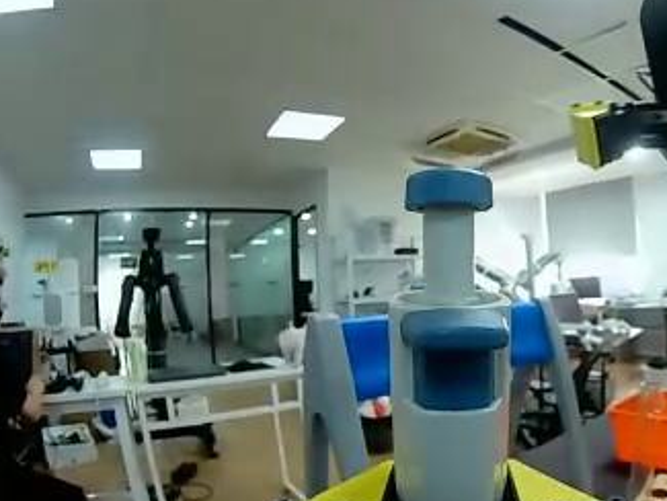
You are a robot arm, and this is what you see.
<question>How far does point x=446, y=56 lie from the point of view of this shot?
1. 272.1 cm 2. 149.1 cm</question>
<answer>1.</answer>
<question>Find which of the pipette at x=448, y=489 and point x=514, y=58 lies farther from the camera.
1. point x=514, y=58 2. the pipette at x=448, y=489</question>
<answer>1.</answer>
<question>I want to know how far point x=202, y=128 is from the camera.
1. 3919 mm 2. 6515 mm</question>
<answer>1.</answer>
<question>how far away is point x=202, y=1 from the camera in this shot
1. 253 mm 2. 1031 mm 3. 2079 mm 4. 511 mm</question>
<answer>3.</answer>
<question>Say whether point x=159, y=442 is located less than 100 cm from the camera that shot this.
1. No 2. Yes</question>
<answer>1.</answer>
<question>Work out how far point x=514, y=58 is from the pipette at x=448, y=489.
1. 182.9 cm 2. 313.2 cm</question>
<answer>2.</answer>
